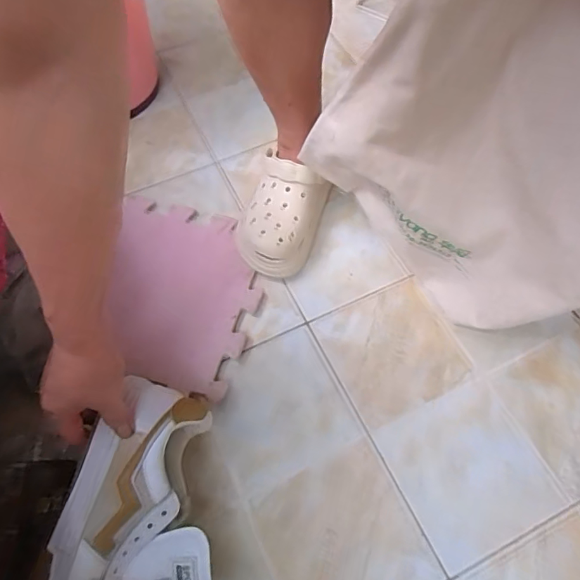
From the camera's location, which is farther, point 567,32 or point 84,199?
point 567,32

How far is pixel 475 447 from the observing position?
1.699 feet

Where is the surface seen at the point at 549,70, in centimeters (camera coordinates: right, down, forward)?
(20.7, -17.5, 39.0)

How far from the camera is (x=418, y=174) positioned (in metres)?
0.485

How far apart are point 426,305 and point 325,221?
6.84 inches

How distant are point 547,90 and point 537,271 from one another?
15.8 cm

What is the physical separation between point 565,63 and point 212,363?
0.441 m

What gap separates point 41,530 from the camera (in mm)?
470

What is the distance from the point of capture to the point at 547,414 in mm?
528

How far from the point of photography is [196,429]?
51.2 centimetres

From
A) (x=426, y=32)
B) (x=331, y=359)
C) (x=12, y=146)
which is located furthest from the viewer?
(x=331, y=359)

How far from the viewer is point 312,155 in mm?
558

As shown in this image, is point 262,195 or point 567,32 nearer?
point 567,32

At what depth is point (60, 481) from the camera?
0.484 metres

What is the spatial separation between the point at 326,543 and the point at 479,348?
0.267 meters

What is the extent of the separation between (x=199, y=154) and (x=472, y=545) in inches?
23.24

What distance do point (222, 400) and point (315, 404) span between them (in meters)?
0.102

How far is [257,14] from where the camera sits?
42.6 cm

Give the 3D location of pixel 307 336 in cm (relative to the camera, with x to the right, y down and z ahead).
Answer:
(2.1, 5.5, 58.3)

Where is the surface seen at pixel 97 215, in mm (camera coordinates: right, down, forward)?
(-118, -46, 300)

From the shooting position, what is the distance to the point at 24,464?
0.473m

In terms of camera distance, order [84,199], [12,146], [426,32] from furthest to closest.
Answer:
[426,32] → [84,199] → [12,146]

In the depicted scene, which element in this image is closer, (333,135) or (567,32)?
(567,32)
